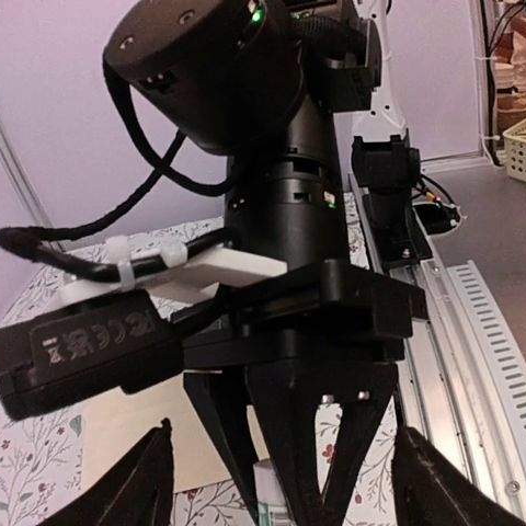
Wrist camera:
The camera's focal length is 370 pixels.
- How should I move — left/right, up/down — so the gripper aims at the small white cap @ (269, 492)? Give it in m.
- left: 0.005 m; down: 0.043 m
- Please estimate how far the small white cap @ (269, 492) lies ahead of the gripper tips along its pointing axis. Give it in m.
- about 0.009 m
